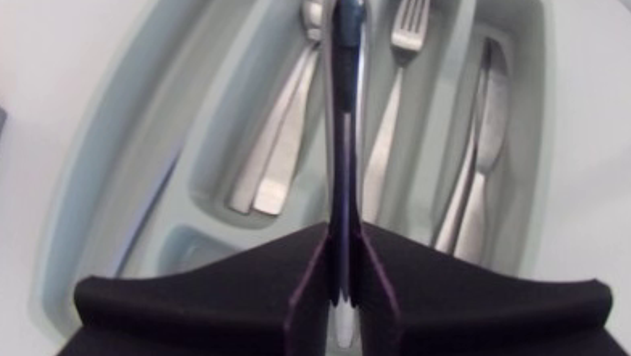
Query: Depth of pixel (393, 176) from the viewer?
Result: 23.4cm
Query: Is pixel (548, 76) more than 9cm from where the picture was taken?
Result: yes
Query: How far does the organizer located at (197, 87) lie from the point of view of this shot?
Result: 25.9cm
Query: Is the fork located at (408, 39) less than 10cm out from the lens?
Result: no
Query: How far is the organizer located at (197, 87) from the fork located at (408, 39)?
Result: 16.5cm
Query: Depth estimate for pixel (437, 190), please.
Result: 20.9cm
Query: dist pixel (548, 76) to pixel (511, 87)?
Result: 5.0cm
